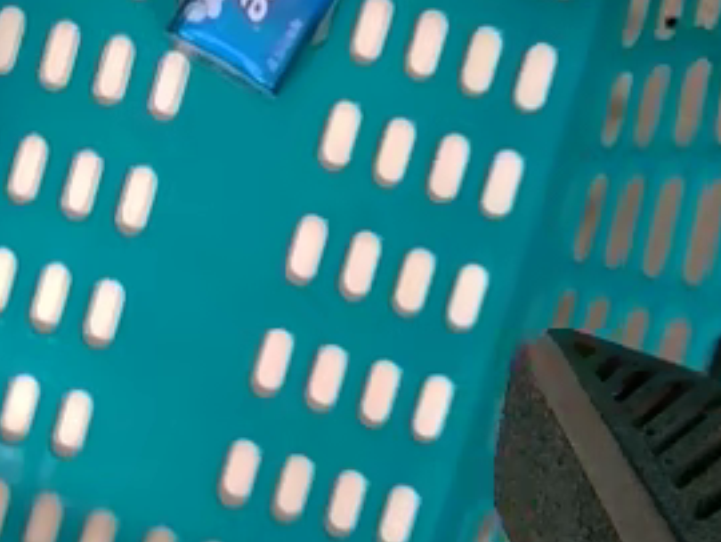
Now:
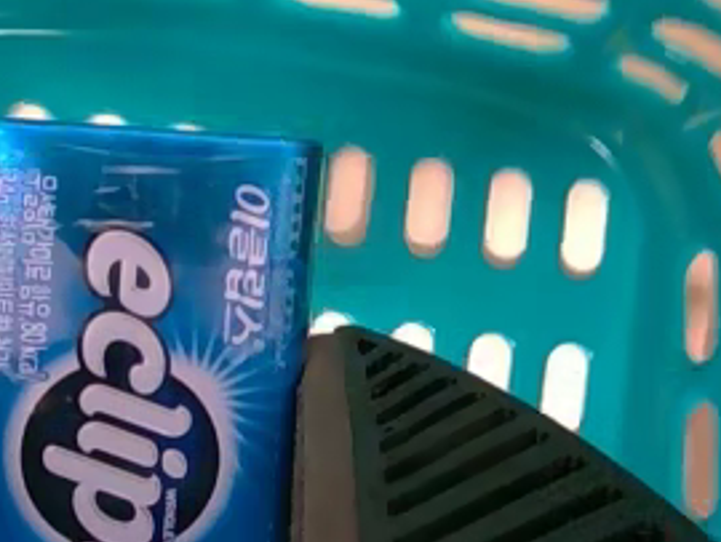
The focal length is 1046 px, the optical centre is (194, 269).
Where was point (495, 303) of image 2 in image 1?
[495, 5]
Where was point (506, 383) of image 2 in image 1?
[494, 65]
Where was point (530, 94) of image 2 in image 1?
out of view
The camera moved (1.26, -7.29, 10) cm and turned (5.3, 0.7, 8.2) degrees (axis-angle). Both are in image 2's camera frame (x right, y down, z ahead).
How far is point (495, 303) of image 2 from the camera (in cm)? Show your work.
In image 1: (495, 5)
Lens distortion: small
With the camera's turn undone = (495, 5) rotated by (-5.3, -0.7, -8.2) degrees = (442, 68)
Shift in y = 68 - 303 = -235 px
Pixels from centre = 68 - 269 = -201 px
Depth = (focal length × move down - pixels from centre × move ahead) / shift = (1046 × (-7.29) - (-201) × 10) / (-235) = (-7625.34 - (-2010)) / (-235) = -5615.34 / (-235) = 23.9 cm
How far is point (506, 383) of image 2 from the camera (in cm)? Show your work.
In image 1: (494, 65)
Lens distortion: small
With the camera's turn undone = (494, 65) rotated by (-5.3, -0.7, -8.2) degrees = (451, 125)
Shift in y = 125 - 383 = -258 px
Pixels from centre = 125 - 269 = -144 px
Depth = (focal length × move down - pixels from centre × move ahead) / shift = (1046 × (-7.29) - (-144) × 10) / (-258) = (-7625.34 - (-1440)) / (-258) = -6185.34 / (-258) = 24.0 cm
